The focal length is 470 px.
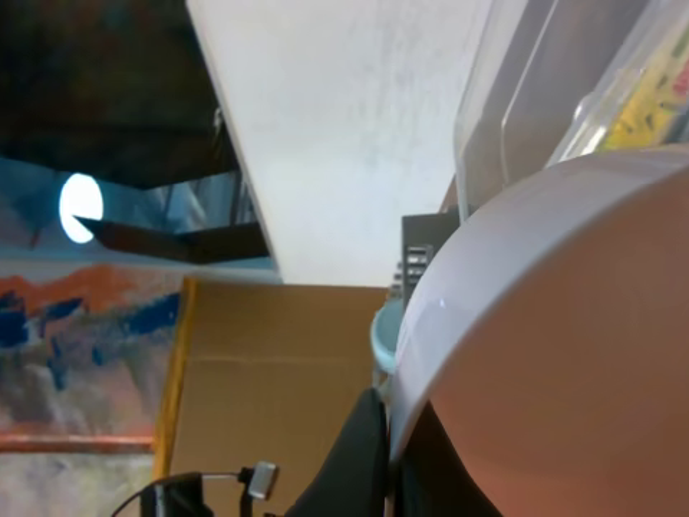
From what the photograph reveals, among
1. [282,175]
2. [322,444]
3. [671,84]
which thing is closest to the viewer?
[671,84]

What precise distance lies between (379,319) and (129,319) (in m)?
1.016

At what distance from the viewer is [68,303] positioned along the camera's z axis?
1467 millimetres

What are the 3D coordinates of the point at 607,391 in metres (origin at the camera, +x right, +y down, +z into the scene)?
(0.076, 0.038, 0.127)

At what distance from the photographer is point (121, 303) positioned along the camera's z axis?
146.5cm

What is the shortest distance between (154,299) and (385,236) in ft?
2.707

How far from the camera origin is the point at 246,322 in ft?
4.598

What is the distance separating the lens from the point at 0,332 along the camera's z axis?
1435 mm

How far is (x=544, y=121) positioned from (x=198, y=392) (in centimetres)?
126.0

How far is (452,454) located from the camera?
0.065m

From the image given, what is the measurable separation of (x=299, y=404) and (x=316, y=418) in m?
0.062

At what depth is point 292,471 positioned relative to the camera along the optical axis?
123.2 centimetres

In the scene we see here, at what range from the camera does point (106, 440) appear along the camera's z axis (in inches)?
52.17

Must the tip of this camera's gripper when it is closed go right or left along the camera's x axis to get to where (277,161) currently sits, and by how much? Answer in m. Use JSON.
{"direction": "left", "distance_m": 0.115}

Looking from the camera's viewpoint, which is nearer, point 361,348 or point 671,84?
point 671,84

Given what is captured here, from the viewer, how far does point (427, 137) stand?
2.246ft

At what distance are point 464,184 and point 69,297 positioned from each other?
1481 millimetres

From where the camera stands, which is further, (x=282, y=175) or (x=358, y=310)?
(x=358, y=310)

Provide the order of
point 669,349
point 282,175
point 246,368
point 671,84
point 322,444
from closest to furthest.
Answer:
point 669,349, point 671,84, point 282,175, point 322,444, point 246,368

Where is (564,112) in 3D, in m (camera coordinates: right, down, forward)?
(0.145, -0.096, 0.294)

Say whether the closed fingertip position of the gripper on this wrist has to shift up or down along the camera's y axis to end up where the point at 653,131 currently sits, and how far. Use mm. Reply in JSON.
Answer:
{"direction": "up", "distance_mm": 96}

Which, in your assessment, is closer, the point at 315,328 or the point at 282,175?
the point at 282,175

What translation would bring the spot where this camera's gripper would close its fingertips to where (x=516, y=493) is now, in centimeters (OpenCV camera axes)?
(4.1, 3.3, 3.4)

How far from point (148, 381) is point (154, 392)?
0.038 m

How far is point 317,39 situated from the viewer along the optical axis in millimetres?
536

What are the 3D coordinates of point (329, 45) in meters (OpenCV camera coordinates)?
(-0.016, -0.247, 0.541)

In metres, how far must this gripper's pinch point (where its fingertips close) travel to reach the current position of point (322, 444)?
1.244
